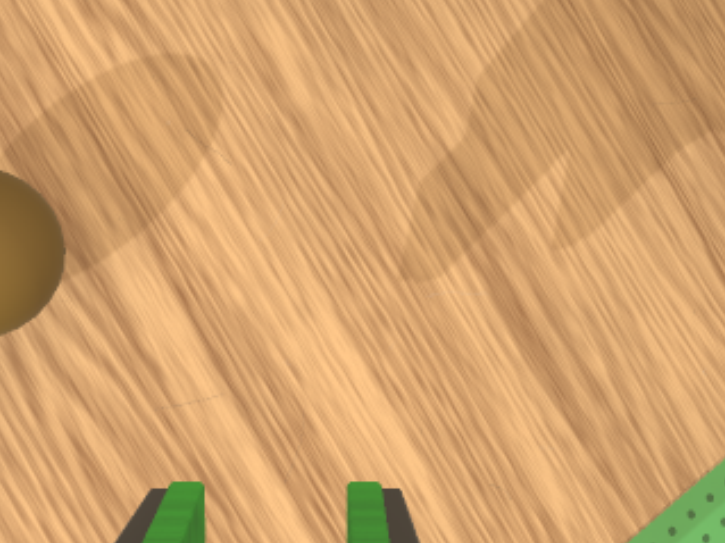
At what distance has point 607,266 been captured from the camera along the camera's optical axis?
25.2 centimetres

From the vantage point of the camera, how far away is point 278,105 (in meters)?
0.228

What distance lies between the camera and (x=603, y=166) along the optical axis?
10.14 inches

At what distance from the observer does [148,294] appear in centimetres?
20.8

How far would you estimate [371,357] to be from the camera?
224 mm

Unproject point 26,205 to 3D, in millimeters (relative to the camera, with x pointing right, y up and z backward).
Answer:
(-74, 14, -171)

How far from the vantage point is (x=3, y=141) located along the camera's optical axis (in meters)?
0.204

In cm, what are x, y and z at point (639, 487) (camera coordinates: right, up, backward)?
(8.4, -6.5, -24.2)

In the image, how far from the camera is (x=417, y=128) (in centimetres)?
24.0

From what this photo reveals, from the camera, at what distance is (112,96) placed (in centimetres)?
21.4

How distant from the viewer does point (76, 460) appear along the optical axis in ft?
0.644
